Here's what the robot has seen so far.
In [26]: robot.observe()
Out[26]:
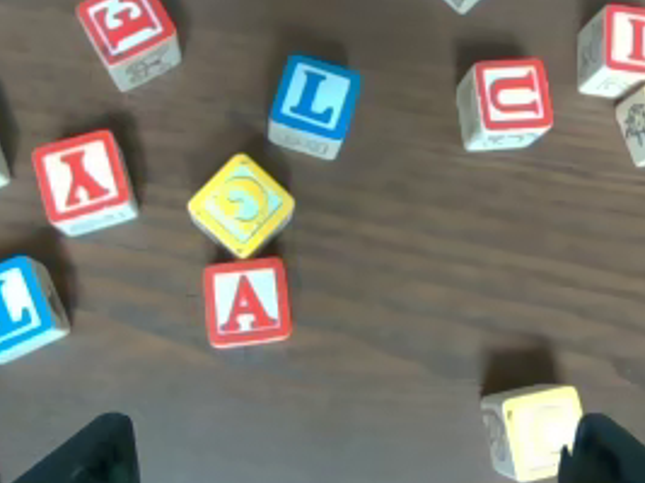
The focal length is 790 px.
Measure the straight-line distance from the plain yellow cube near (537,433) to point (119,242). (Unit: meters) 0.179 m.
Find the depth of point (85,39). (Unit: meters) 0.333 m.
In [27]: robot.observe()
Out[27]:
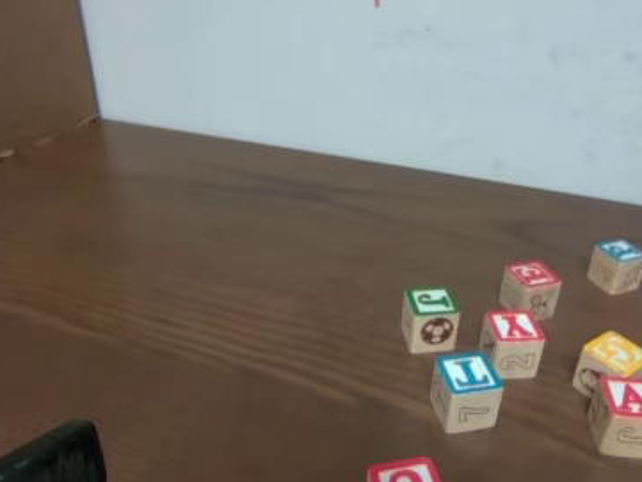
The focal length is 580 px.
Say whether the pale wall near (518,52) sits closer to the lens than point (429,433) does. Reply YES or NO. NO.
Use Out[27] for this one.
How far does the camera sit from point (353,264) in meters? 0.461 m.
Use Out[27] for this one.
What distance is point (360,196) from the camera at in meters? 0.566 m.
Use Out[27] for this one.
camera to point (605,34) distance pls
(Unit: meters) 0.505 m.
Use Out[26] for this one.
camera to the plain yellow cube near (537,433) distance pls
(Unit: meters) 0.295 m.
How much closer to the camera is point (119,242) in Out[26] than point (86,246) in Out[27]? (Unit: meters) 0.159 m.
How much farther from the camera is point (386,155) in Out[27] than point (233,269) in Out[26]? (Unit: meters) 0.345 m.
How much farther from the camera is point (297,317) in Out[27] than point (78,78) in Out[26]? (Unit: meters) 0.070 m.
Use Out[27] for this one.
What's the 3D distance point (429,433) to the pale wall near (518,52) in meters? 0.389 m.
